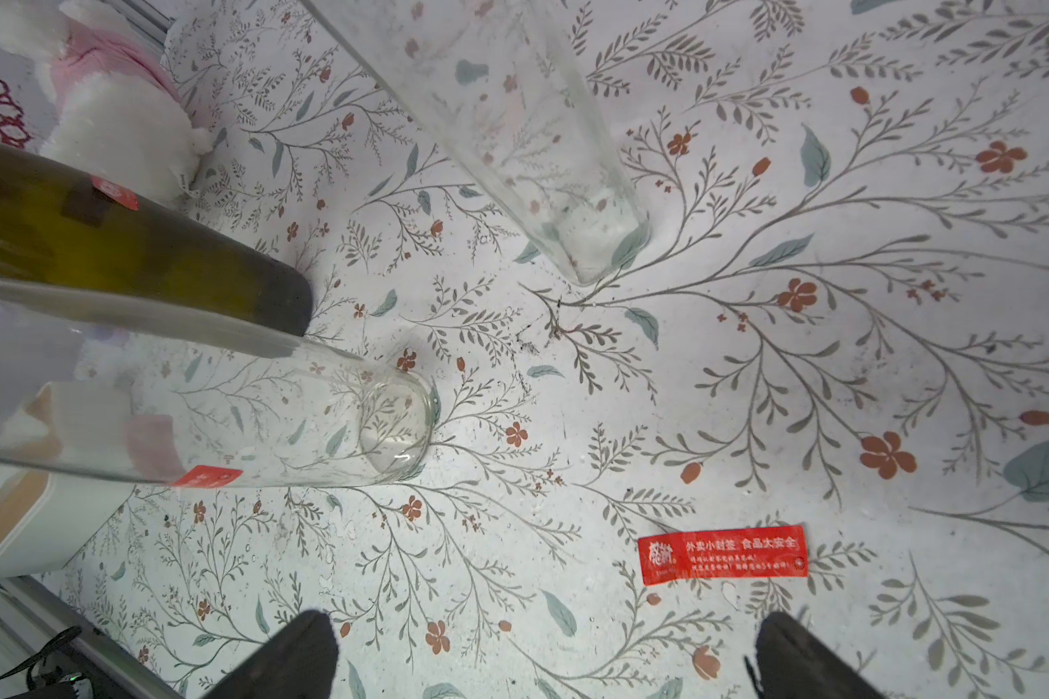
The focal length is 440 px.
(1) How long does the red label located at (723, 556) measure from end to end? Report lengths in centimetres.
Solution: Around 7.4cm
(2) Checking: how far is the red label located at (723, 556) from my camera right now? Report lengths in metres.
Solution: Around 0.212m
